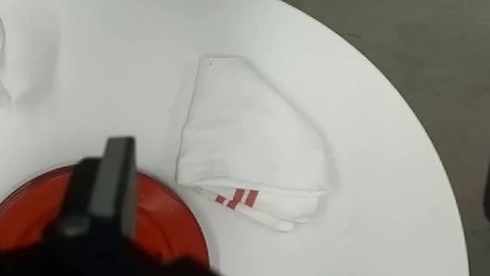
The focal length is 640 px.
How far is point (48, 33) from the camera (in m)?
0.684
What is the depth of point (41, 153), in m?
0.700
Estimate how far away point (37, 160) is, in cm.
70.1
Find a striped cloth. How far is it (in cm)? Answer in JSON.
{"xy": [252, 132], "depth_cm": 74.5}
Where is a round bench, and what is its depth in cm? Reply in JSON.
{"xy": [118, 21], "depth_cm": 69.8}
